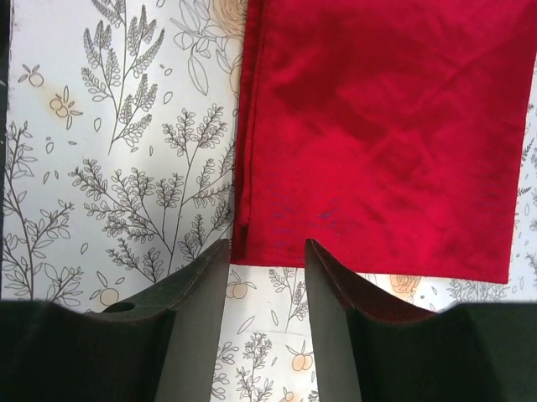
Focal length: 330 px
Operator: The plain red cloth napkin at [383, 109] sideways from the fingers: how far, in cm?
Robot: Just about 7.7cm right.
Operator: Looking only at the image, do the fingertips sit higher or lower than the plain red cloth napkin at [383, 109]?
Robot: In the image, the fingertips appear lower than the plain red cloth napkin at [383, 109].
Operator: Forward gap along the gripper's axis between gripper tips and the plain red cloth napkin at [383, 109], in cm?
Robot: 11.0cm along the approach axis.
